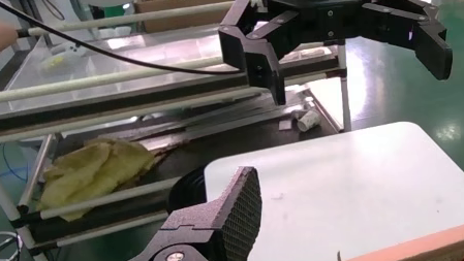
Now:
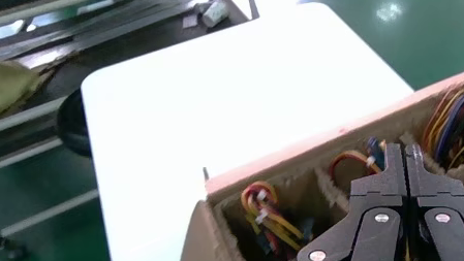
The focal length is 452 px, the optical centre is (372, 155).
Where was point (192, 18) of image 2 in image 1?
[287, 122]
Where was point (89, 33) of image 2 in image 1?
[199, 126]
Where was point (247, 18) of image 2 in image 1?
[338, 127]
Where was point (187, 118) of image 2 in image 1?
[294, 209]
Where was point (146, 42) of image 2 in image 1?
[246, 139]
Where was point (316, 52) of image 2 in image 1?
[410, 164]
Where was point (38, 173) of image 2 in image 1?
[125, 244]
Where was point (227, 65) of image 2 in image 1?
[331, 167]
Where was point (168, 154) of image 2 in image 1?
[277, 239]
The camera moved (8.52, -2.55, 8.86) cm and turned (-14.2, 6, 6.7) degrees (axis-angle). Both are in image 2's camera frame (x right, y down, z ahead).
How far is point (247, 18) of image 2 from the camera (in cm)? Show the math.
Match in image 1: (338, 127)
Lens distortion: small
With the camera's turn undone = (338, 127) rotated by (14.2, -6, -6.7) degrees = (277, 17)
Disparity in x = 277 - 247 = 30 px
Pixels from centre = 277 - 372 = -95 px
Depth = (focal length * move right - pixels from centre * move ahead) / disparity = (452 * 8.52 - (-95) * 8.86) / 30 = (3851.04 - (-841.7)) / 30 = 4692.74 / 30 = 156.4 cm
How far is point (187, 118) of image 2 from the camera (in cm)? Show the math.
Match in image 1: (294, 209)
Lens distortion: small
With the camera's turn undone = (294, 209) rotated by (14.2, -6, -6.7) degrees = (245, 108)
Disparity in x = 245 - 187 = 58 px
Pixels from centre = 245 - 372 = -127 px
Depth = (focal length * move right - pixels from centre * move ahead) / disparity = (452 * 8.52 - (-127) * 8.86) / 58 = (3851.04 - (-1125.22)) / 58 = 4976.26 / 58 = 85.8 cm
